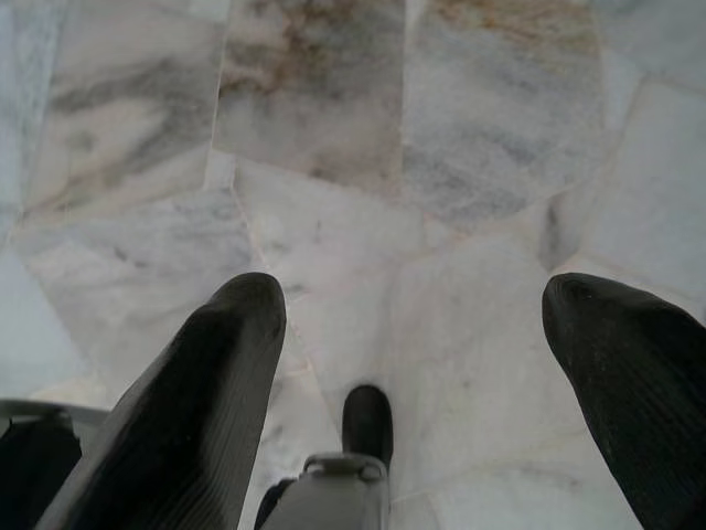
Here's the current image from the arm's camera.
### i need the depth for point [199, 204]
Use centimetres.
The depth is 73.3 cm.

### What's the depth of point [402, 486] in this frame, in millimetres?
641 mm or so.

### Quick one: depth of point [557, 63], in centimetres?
Point [557, 63] sits about 73.6 cm away.

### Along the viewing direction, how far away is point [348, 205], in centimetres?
That's 71.3 cm.

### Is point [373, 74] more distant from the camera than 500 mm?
Yes

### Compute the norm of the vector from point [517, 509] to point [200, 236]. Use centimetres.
My estimate is 62.5 cm.

